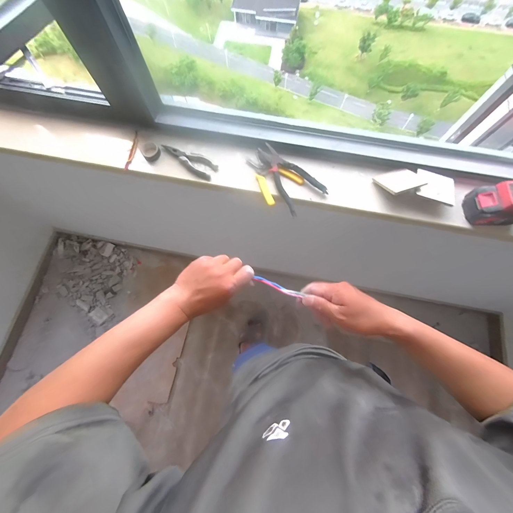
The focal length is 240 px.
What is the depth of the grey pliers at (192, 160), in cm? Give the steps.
Edge pixels: (161, 144), (211, 180)
Real span across the line of sight: about 15.6 cm
Span in pixels = sqrt((211 - 161)^2 + (180 - 144)^2) = 62 px
Distance from the camera = focal length * real span / span in pixels = 240 * 15.6 / 62 = 60.4 cm
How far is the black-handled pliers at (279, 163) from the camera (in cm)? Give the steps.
Edge pixels: (257, 154), (295, 212)
Real span across the line of sight: about 17.3 cm
Span in pixels = sqrt((295 - 257)^2 + (212 - 154)^2) = 69 px
Distance from the camera = focal length * real span / span in pixels = 240 * 17.3 / 69 = 60.2 cm
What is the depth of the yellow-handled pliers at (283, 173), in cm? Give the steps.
Edge pixels: (245, 159), (275, 202)
Real span across the line of sight: about 13.4 cm
Span in pixels = sqrt((275 - 245)^2 + (202 - 159)^2) = 52 px
Distance from the camera = focal length * real span / span in pixels = 240 * 13.4 / 52 = 61.8 cm
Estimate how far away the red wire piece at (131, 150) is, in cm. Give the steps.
Edge pixels: (137, 131), (126, 170)
Real span across the line of sight: about 10.6 cm
Span in pixels = sqrt((137 - 126)^2 + (170 - 131)^2) = 41 px
Distance from the camera = focal length * real span / span in pixels = 240 * 10.6 / 41 = 62.0 cm
